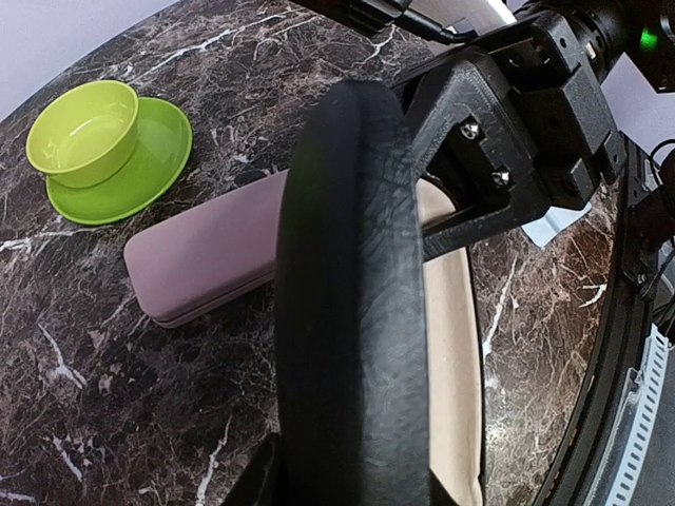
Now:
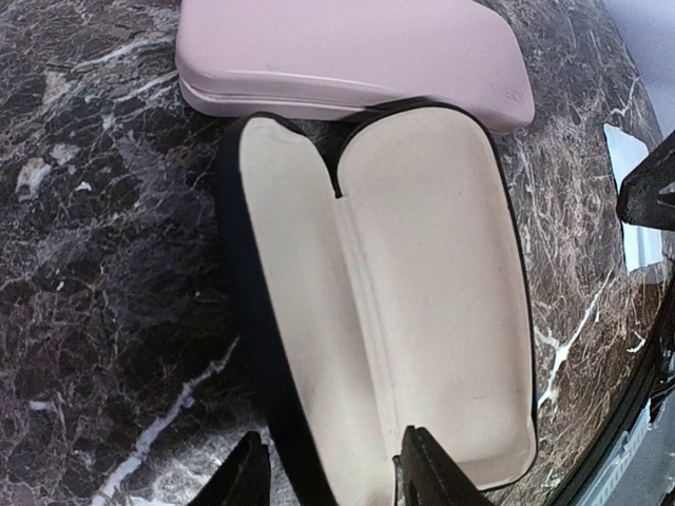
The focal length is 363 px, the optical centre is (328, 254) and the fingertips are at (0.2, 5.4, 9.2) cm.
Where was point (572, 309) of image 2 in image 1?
[477, 314]
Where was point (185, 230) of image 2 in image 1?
[184, 383]
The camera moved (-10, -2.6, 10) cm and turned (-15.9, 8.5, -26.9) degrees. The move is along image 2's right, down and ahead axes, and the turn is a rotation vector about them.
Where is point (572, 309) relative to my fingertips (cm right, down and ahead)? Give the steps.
Match in image 1: (477, 314)
Lens distortion: too large to triangulate
Depth by eye ~ 20.2 cm
Right of the camera ~ 16.2 cm
Down from the camera ~ 3.7 cm
From the fingertips = (right, down, depth) - fingertips = (16.2, 3.7, 20.2) - (0.2, 5.4, 9.2) = (16.0, -1.7, 11.0) cm
Between the fingers? no
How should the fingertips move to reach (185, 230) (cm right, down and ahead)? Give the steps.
Match in image 1: (184, 383)
Lens distortion: too large to triangulate
Depth by eye ~ 11.9 cm
Right of the camera ~ -5.0 cm
Down from the camera ~ -0.8 cm
From the fingertips = (right, down, depth) - fingertips = (-5.0, -0.8, 11.9) - (0.2, 5.4, 9.2) = (-5.2, -6.2, 2.7) cm
Between the fingers? no
